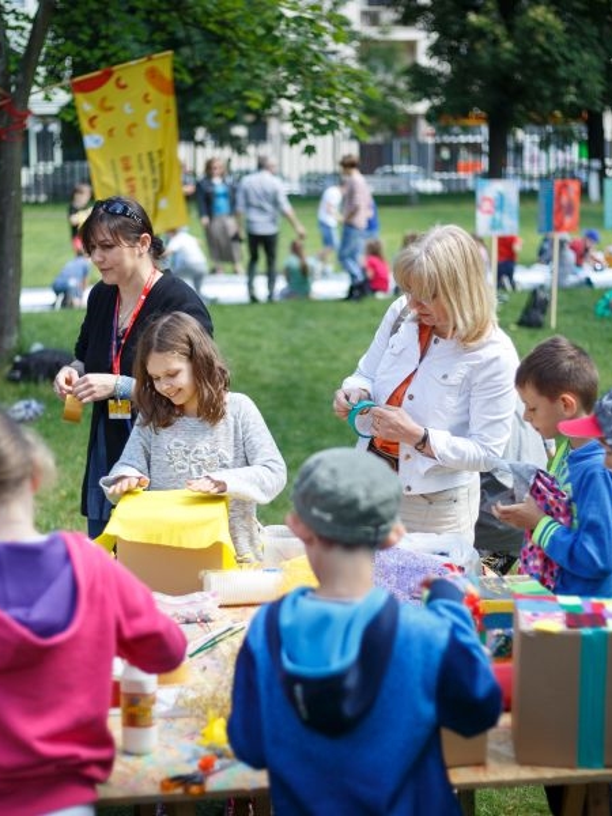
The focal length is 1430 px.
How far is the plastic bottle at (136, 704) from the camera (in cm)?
301.2
